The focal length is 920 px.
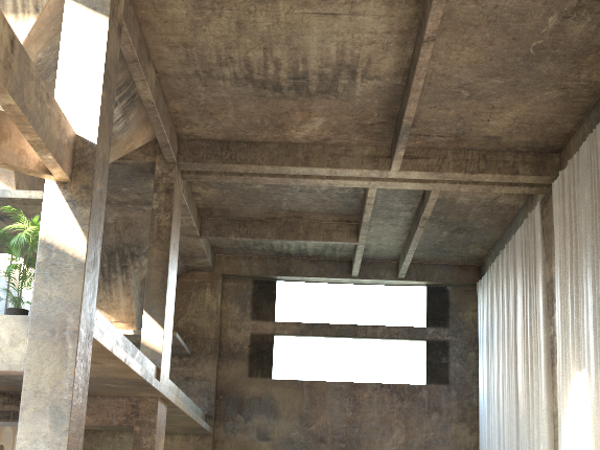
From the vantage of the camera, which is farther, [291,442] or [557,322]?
[291,442]

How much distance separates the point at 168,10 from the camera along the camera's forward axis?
14.8 meters

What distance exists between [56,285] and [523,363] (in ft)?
43.0

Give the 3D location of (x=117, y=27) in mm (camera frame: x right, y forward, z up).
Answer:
(-2504, 12900, 2692)

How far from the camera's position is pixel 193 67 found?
16.6 meters

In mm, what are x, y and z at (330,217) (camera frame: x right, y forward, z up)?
(820, 24469, 195)

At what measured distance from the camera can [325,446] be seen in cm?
2705

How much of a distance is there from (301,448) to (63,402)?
1701cm

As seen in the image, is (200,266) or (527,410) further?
(200,266)

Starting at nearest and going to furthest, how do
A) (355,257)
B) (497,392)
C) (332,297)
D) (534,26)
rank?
1. (534,26)
2. (497,392)
3. (355,257)
4. (332,297)

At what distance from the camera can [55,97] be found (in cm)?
1208

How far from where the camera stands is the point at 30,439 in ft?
35.3

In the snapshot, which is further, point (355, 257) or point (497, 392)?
point (355, 257)

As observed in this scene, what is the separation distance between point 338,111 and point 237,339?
11747 mm

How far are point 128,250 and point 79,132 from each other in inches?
493

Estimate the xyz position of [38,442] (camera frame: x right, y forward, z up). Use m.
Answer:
(-3.10, 10.76, -2.56)

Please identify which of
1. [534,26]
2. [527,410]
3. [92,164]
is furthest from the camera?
[527,410]

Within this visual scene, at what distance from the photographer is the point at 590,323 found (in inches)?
641

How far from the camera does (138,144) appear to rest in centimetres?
1918

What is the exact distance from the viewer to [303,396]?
1083 inches

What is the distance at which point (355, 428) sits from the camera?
2721 centimetres

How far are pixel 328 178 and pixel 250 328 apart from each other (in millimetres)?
9217

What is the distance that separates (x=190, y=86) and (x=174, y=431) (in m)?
12.5
